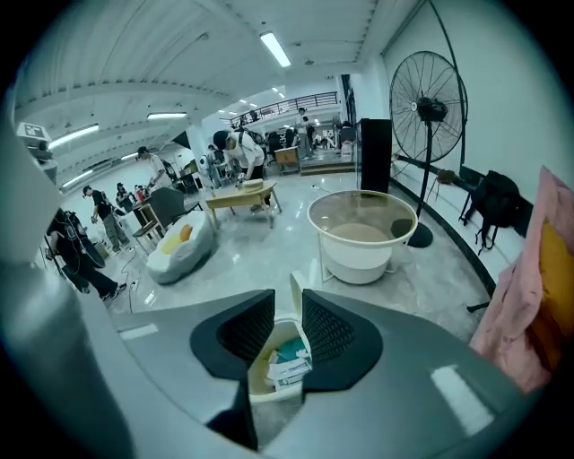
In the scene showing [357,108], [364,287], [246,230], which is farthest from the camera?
[357,108]

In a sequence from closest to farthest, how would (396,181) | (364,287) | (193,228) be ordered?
1. (364,287)
2. (193,228)
3. (396,181)

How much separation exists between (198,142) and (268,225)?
5.471 metres

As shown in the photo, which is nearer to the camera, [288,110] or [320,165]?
[320,165]

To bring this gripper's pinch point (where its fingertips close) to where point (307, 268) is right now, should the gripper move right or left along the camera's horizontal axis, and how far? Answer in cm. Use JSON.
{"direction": "right", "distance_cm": 15.5}

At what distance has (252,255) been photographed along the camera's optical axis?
47.67 inches

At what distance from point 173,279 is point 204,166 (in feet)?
15.029

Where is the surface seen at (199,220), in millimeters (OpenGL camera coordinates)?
(-901, 31, -1234)

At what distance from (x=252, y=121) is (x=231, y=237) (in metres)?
5.159

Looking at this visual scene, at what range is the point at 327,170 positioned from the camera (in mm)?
3434

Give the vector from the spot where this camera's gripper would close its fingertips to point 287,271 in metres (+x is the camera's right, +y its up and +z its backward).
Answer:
(0.006, -0.314, -0.884)

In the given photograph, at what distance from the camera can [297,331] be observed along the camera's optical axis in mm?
351

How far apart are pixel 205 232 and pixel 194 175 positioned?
4939mm

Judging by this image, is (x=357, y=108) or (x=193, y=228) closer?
(x=193, y=228)

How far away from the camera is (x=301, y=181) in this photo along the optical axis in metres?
3.121

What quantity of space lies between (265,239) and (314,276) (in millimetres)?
675

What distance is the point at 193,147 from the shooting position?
4545 millimetres

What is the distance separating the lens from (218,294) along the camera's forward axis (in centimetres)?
88.6

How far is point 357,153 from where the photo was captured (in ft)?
5.949

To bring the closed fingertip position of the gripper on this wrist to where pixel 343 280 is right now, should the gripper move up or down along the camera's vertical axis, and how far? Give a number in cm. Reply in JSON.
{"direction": "down", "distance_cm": 30.1}

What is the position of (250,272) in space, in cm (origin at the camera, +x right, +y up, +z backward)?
(-30.2, -40.2, -104.3)

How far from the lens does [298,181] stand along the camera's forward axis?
317.7 cm

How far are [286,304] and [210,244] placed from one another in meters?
0.980

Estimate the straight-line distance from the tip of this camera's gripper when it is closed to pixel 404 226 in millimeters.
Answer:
791

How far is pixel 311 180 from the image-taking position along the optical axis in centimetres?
304.0

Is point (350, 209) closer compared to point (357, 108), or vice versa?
point (350, 209)

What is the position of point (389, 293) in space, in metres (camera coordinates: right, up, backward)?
(0.625, -0.432, -0.650)
